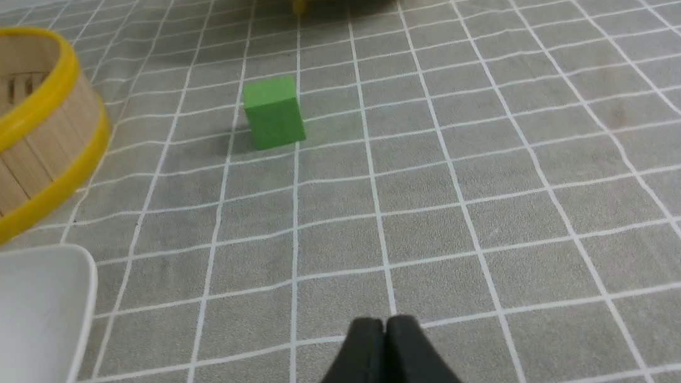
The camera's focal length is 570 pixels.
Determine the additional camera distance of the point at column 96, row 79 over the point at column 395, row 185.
around 8 inches
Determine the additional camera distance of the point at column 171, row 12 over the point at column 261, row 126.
around 10 inches
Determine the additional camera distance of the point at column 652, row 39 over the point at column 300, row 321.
around 6 inches
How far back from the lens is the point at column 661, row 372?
around 9 inches
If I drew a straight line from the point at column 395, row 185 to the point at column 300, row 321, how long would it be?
around 4 inches
